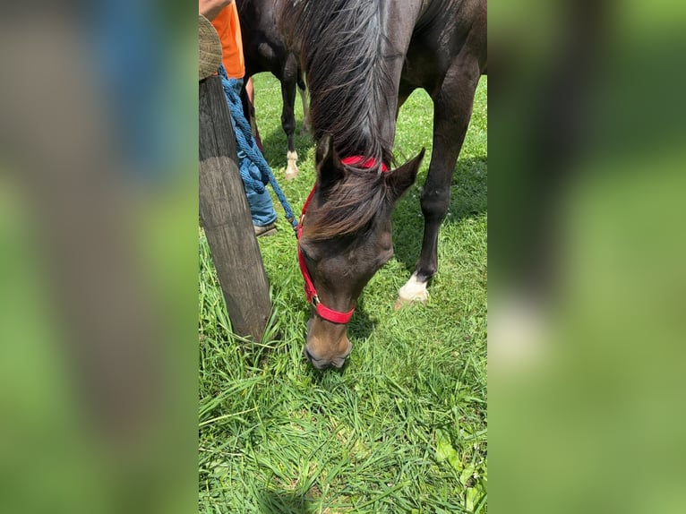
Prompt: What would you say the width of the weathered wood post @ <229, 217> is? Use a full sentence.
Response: The estimated width of the weathered wood post @ <229, 217> is 0.13 m.

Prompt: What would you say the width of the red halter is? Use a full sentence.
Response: The estimated width of the red halter is 0.23 m.

